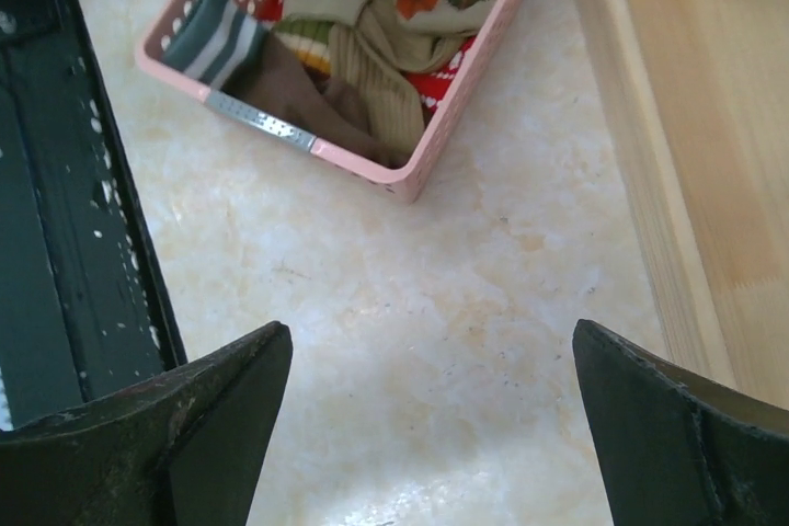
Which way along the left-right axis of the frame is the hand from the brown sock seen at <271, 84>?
right
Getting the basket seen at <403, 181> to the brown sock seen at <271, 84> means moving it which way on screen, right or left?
left
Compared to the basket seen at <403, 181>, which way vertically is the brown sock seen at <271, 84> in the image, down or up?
up
